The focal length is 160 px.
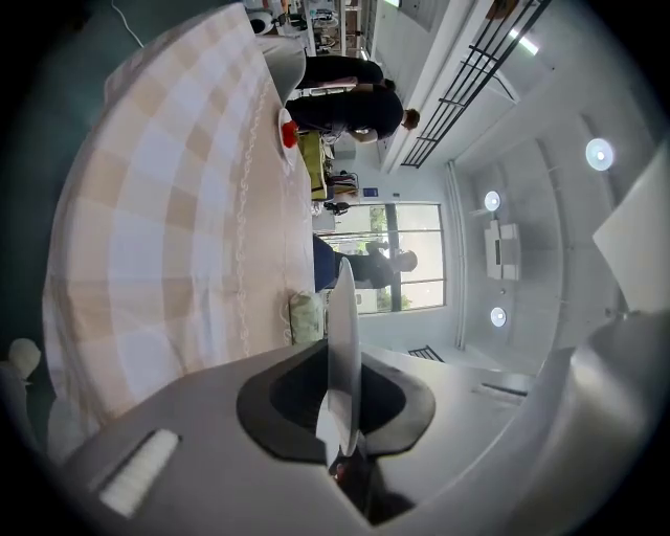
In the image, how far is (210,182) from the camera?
12.4 cm

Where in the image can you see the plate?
[342, 336]

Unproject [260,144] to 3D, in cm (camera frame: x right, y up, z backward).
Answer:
(-12.8, 20.6, -21.6)

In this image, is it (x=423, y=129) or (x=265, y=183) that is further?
(x=423, y=129)

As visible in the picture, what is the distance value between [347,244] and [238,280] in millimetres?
4698

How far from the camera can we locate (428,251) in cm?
466.8

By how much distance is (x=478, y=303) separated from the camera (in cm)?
385.1

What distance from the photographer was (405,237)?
4698mm

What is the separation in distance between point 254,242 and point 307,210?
42.2 centimetres

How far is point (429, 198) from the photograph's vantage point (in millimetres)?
4368

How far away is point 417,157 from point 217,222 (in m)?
5.434

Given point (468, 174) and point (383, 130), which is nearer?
point (383, 130)

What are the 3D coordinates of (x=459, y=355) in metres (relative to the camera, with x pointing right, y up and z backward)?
(3.852, -2.813, -3.797)

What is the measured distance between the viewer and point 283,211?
34.3 cm

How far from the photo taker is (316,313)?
0.357 m

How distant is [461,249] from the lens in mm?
4155

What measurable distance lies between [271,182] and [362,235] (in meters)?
4.630

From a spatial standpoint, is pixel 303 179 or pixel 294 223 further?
pixel 303 179
